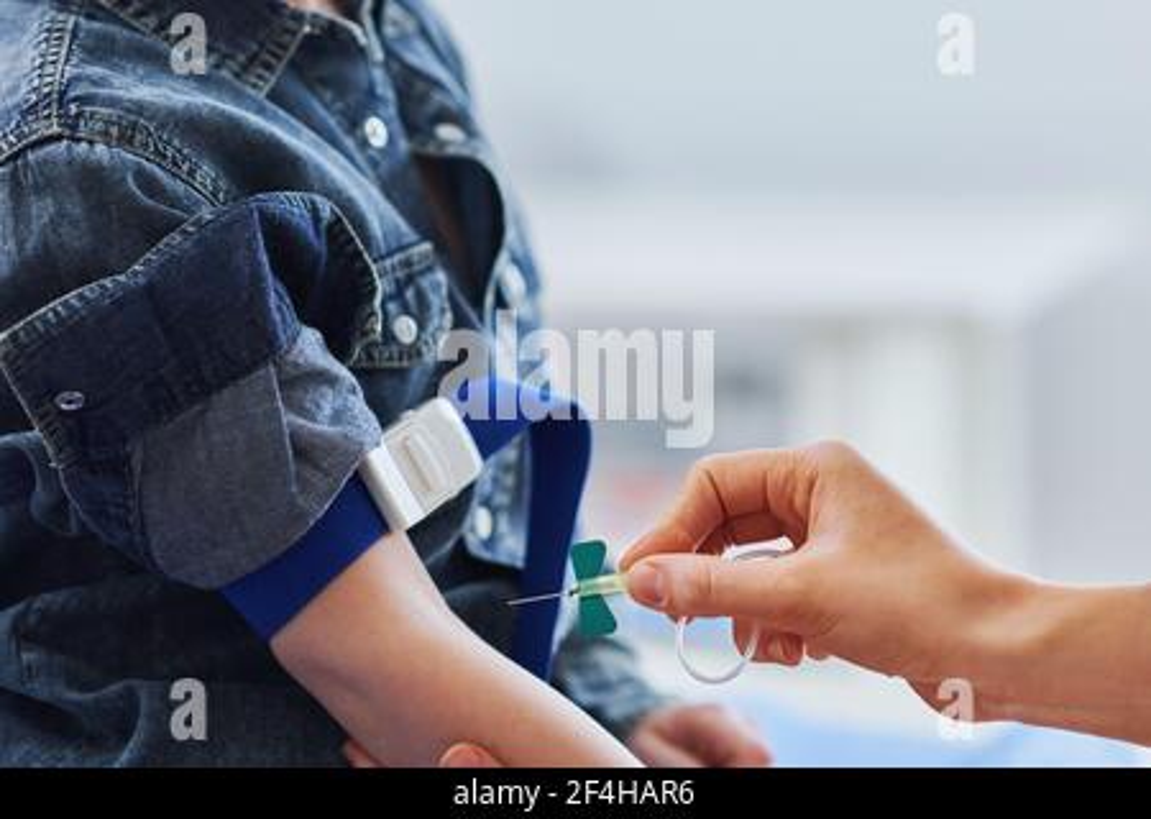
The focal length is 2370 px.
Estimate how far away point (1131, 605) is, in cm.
75.1
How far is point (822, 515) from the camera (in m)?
0.767
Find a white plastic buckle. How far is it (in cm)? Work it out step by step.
Position in the image: (420, 464)
Edges: (382, 513), (459, 415)
Size in pixels = sqrt((459 - 382)**2 + (513 - 415)**2) = 125 px
True size ~ 4.1 cm
Distance from the camera = focal length * true size / size in pixels = 2370 * 4.1 / 125 = 77.7 cm
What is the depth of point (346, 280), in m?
0.800
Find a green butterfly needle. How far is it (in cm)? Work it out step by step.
Position in the image: (589, 589)
Edges: (587, 636), (589, 541)
Size in pixels = sqrt((589 - 587)**2 + (636 - 541)**2) = 95 px
True size ~ 3.2 cm
Distance from the camera = focal length * true size / size in pixels = 2370 * 3.2 / 95 = 79.8 cm
